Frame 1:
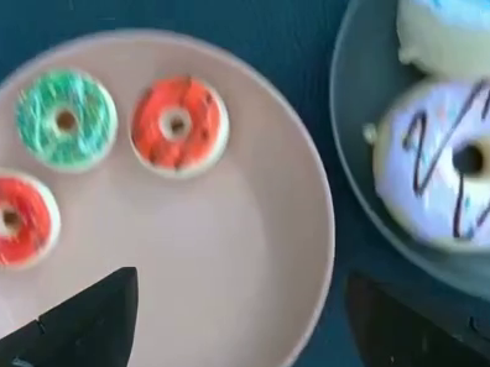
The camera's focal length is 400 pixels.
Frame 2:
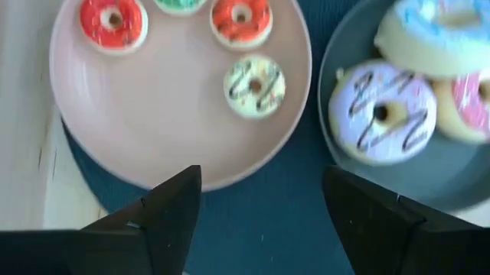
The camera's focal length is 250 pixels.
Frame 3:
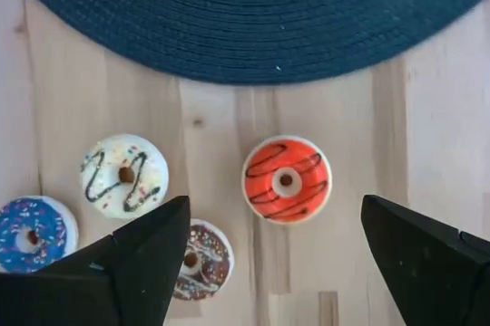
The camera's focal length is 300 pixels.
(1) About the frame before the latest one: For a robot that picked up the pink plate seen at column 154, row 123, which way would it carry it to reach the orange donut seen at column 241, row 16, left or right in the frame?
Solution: Right
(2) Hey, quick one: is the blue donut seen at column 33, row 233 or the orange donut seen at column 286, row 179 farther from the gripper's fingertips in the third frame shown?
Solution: The blue donut
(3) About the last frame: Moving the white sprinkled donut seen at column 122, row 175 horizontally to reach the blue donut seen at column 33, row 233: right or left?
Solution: Left
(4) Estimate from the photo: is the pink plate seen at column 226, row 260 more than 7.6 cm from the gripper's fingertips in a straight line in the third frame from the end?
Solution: Yes
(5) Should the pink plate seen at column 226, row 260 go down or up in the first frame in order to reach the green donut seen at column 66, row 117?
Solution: Up
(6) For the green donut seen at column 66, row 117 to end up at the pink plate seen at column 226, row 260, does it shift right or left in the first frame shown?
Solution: Right
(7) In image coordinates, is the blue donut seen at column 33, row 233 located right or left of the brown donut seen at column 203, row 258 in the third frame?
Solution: Left
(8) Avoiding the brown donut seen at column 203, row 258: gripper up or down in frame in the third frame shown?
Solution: Up
